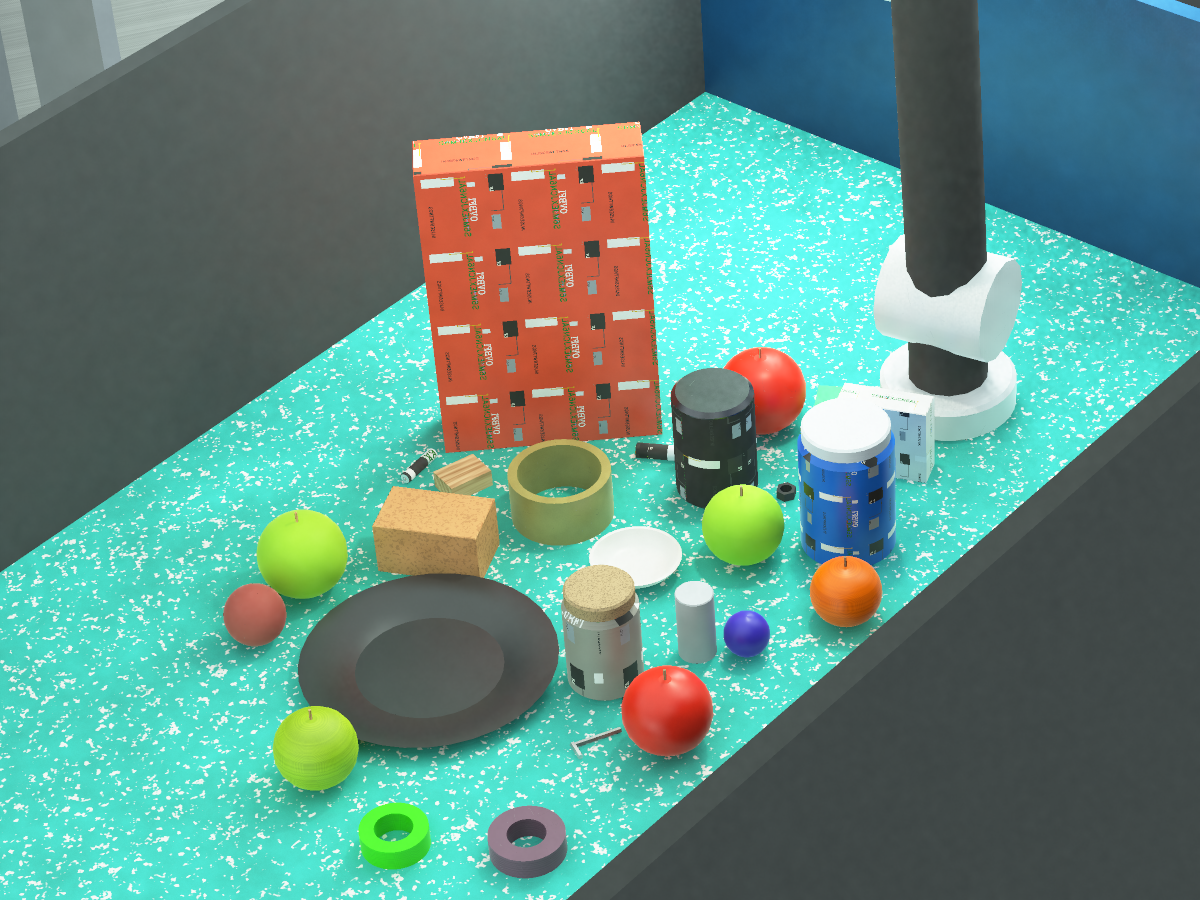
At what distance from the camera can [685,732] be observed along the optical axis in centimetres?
266.6

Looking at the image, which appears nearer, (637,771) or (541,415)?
(637,771)

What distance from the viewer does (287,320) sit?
3126 mm

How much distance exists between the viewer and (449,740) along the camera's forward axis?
2717mm

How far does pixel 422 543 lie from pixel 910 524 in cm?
43.3

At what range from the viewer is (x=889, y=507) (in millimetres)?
2851

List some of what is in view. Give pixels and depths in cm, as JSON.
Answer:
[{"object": "jar", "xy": [847, 481], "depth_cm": 280.9}]

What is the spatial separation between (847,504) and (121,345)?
67.2cm

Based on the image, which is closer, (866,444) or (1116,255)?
(866,444)

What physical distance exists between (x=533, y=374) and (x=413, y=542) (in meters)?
0.214

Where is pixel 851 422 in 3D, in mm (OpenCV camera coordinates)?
(216, -24, 2824)

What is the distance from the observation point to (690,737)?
267.2 cm

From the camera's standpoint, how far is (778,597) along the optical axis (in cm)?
285.5

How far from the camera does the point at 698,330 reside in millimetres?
3173

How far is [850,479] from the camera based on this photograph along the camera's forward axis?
9.212 ft

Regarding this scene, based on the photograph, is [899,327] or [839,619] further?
[899,327]

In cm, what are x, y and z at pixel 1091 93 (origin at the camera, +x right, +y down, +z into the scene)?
(46.9, -34.0, 314.1)

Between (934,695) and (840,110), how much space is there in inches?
53.82
